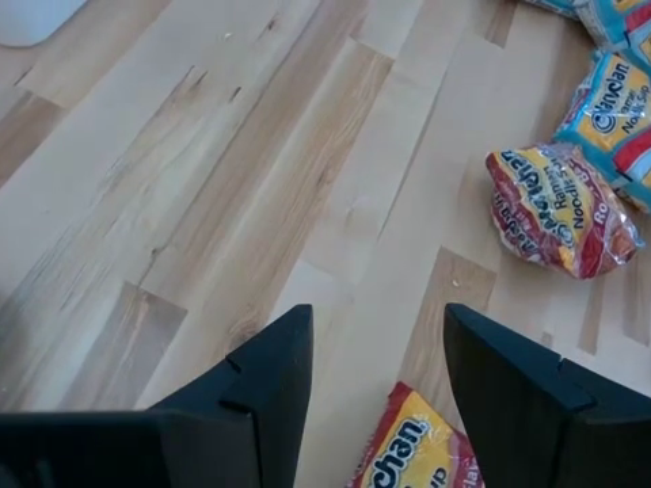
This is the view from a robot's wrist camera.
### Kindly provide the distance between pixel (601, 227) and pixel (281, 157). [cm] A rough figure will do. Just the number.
23

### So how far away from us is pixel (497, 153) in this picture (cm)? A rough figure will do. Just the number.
31

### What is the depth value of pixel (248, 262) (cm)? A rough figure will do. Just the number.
28

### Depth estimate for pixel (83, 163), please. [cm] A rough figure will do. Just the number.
28

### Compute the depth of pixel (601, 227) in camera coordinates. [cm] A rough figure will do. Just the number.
29

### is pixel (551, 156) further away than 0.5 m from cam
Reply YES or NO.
NO

